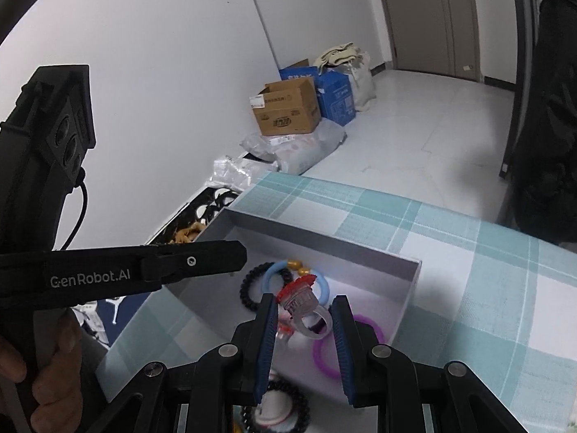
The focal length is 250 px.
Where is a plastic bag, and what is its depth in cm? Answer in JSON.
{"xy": [295, 153], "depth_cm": 100.9}
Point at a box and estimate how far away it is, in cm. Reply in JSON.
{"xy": [286, 106], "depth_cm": 97.7}
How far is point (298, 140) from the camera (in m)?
1.033
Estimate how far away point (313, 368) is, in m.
0.173
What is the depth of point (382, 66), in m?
1.911
